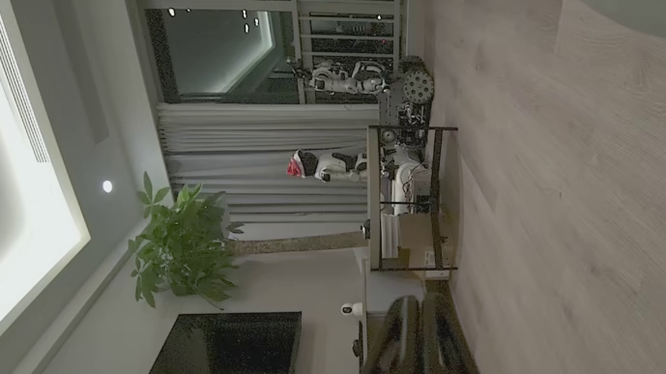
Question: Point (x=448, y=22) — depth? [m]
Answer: 2.6 m

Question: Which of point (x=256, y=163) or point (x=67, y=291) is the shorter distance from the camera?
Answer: Point (x=67, y=291)

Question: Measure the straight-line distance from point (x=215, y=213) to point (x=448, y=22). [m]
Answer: 1.9 m

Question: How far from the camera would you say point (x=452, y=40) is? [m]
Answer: 2.5 m

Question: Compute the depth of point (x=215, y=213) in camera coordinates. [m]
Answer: 3.3 m

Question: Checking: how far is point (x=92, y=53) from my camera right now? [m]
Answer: 3.9 m

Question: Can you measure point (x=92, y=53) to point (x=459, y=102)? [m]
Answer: 2.9 m

